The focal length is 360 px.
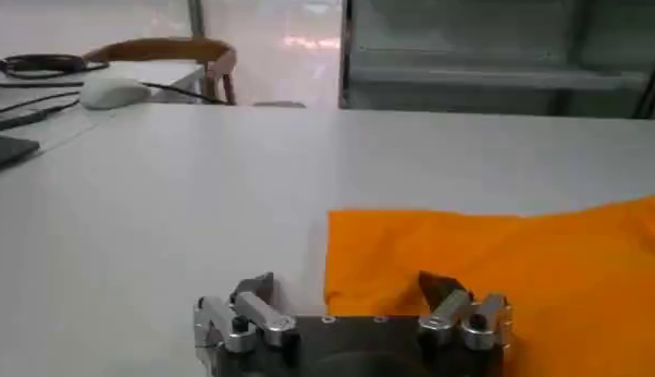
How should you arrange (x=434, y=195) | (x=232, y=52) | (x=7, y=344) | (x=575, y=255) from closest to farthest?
(x=7, y=344) < (x=575, y=255) < (x=434, y=195) < (x=232, y=52)

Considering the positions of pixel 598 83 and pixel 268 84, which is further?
pixel 268 84

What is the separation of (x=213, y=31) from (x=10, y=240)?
170.3 centimetres

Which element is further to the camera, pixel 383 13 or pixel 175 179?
pixel 383 13

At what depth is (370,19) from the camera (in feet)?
4.80

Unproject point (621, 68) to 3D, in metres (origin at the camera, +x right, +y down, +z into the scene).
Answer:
(1.006, -0.410, 1.231)

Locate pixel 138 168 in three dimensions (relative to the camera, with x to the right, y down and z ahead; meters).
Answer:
(-0.194, -0.021, 0.368)

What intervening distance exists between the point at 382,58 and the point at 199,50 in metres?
0.83

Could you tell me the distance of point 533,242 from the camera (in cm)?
25.8

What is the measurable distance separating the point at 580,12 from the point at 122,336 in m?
1.81

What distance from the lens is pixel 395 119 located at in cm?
53.3

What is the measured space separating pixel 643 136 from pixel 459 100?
1148 millimetres

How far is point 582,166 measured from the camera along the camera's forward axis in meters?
0.40

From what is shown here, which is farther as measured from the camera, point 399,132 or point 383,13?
point 383,13

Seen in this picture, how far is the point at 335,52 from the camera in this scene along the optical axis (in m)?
1.72

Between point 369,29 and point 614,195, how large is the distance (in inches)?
52.06

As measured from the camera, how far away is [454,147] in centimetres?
43.5

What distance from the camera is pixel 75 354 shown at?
176mm

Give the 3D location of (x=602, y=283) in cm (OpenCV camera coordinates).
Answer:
(17.2, 6.0, 22.1)

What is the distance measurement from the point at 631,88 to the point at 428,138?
3.827ft

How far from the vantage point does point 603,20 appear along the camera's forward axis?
1.33m

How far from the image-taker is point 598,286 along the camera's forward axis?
0.22 meters

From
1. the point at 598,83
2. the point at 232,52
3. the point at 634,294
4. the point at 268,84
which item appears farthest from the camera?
the point at 268,84
